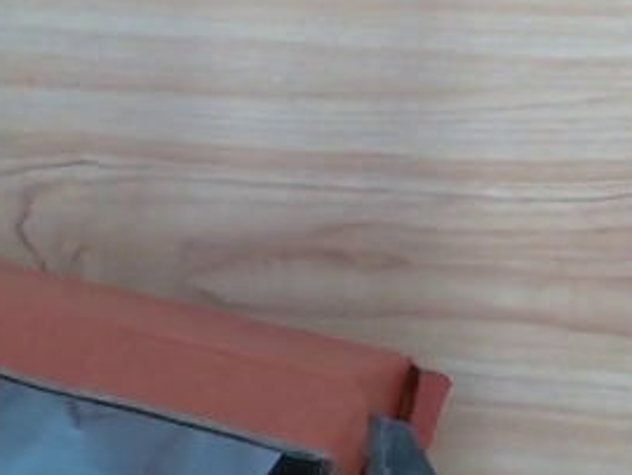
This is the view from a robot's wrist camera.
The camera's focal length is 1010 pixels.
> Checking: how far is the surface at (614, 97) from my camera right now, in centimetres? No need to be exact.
The surface at (614, 97) sits about 22 centimetres away.
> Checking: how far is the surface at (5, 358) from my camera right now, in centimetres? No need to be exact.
The surface at (5, 358) sits about 11 centimetres away.
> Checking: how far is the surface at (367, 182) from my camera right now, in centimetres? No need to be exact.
The surface at (367, 182) sits about 22 centimetres away.
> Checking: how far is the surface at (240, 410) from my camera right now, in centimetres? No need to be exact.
The surface at (240, 410) sits about 11 centimetres away.
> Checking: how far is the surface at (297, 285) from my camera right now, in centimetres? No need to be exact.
The surface at (297, 285) sits about 22 centimetres away.
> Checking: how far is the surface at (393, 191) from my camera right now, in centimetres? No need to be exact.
The surface at (393, 191) sits about 22 centimetres away.
